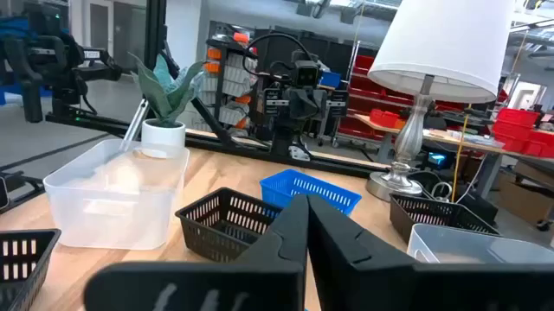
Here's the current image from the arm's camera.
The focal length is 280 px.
To touch the black basket at (228, 218), the robot must shift its gripper 8.7 cm to the left, 18.5 cm down and 27.4 cm forward.
From the lens, the blue basket at (291, 182) is about 55.2 cm away.
